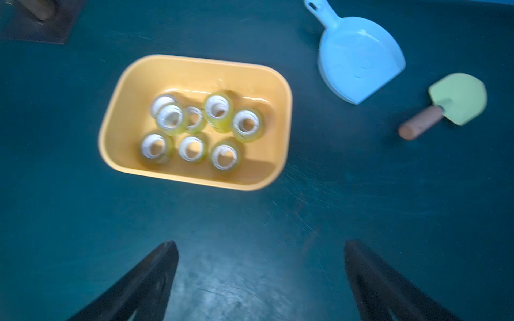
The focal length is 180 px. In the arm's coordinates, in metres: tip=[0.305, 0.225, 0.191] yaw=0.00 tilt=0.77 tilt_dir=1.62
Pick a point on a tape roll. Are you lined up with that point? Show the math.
Tape roll: at (249, 118)
Where the gripper would land if it went straight down: (261, 231)
Offset right in the picture ≈ -0.020 m
Offset up in the picture ≈ 0.160 m
Picture right, in the arm's axes = (cos(yaw), sin(yaw)) = (cos(0.00), sin(0.00)) = (1.000, 0.000)
Picture up, in the arm's axes = (-sin(yaw), cos(yaw)) = (0.000, 1.000)
Move = offset right × picture right + offset up × picture up = -0.020 × (1.000, 0.000) + 0.160 × (0.000, 1.000) = (-0.020, 0.160) m
New position = tip + move = (0.305, 0.225) + (-0.020, 0.160) = (0.285, 0.385) m
Distance to move = √((-0.020)² + 0.160²) = 0.161 m
Lined up (within 0.02 m)? 0.161 ≥ 0.02, so no
